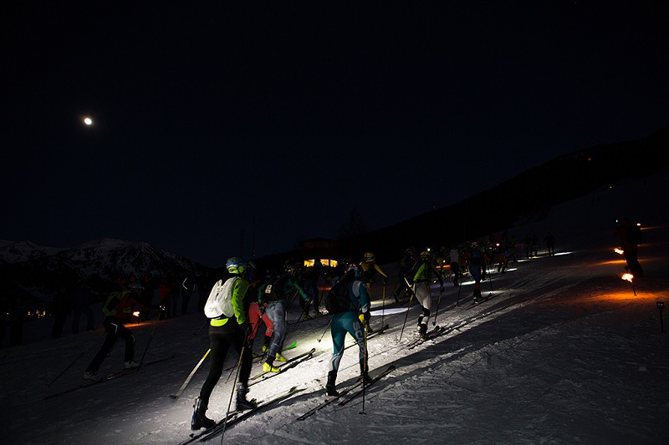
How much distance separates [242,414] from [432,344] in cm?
459

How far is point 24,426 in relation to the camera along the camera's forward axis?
244 inches

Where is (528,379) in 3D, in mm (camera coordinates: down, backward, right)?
(2380, -5785, 2944)

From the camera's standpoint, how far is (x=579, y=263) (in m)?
22.8

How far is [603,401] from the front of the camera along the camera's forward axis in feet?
15.7

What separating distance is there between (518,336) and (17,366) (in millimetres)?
13609

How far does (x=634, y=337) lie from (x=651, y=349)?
0.75 meters

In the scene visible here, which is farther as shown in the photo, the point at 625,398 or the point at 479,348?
the point at 479,348

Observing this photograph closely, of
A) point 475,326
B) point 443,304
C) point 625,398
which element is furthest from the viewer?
point 443,304

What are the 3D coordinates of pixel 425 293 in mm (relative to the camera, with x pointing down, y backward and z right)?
(1815, -9758, 2317)

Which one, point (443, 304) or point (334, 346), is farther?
point (443, 304)

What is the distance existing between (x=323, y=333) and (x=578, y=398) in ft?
25.2

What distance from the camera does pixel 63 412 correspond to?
6.77m

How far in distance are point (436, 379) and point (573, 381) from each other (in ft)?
6.27

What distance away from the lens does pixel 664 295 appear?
1030cm

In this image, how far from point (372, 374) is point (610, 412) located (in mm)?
3612

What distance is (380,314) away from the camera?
14.1m

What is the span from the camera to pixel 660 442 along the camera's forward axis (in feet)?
12.5

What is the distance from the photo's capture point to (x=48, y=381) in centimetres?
928

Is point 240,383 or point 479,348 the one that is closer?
point 240,383

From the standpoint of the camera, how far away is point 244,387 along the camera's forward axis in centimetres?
596

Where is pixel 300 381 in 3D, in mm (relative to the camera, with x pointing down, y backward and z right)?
(2955, -7105, -630)

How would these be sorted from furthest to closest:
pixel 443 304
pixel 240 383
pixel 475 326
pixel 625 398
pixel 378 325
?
1. pixel 443 304
2. pixel 378 325
3. pixel 475 326
4. pixel 240 383
5. pixel 625 398
